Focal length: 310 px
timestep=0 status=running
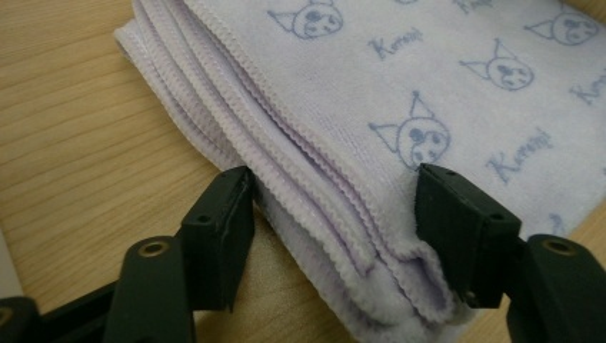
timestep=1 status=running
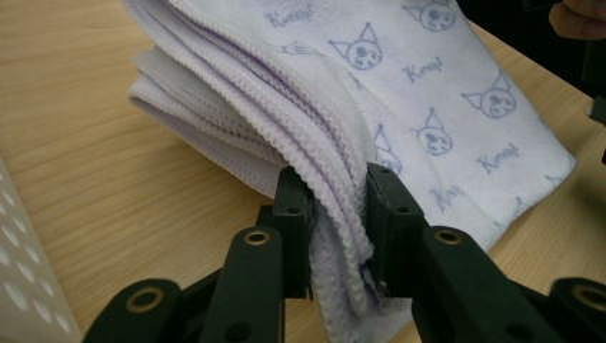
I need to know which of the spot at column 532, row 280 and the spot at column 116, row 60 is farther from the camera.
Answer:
spot at column 116, row 60
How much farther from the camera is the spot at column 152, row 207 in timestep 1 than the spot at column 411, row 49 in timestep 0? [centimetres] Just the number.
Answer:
5
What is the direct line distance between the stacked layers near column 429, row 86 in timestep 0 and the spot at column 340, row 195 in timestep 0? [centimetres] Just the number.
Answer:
5
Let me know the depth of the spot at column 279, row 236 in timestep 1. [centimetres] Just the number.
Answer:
7
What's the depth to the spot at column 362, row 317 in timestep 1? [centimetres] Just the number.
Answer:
9
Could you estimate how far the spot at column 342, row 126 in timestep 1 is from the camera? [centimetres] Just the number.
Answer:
10
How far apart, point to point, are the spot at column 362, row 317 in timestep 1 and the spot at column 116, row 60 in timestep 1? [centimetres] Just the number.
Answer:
23
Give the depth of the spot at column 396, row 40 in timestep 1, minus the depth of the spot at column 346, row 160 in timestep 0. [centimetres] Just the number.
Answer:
10
